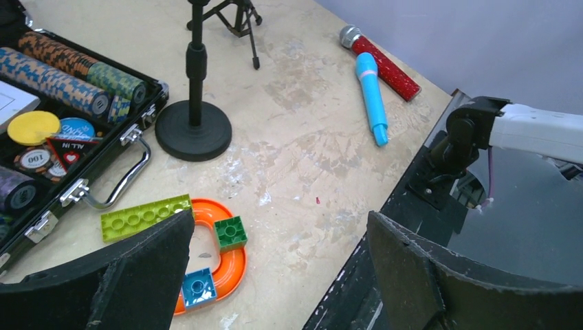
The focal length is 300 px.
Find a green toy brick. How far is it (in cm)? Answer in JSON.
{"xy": [126, 221], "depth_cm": 32.5}
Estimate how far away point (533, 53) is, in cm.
61.2
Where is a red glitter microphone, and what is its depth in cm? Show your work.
Location: (355, 41)
Opposite edges: (342, 28), (414, 96)
Size in the image = √((414 - 342)² + (96 - 28)²) = 99 px
Actual size ≈ 22.7 cm
Depth = focal length × actual size / size in the image = 300 × 22.7 / 99 = 68.8 cm
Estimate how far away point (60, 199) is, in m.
0.307
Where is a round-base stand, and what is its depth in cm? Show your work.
Location: (195, 144)
Opposite edges: (155, 130), (232, 130)
Size in the image = 232 - 155 = 77 px
Actual size ≈ 10.6 cm
Depth = focal length × actual size / size in the image = 300 × 10.6 / 77 = 41.3 cm
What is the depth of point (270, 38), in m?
0.639
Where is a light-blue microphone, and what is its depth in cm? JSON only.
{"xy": [367, 68], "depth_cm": 61.7}
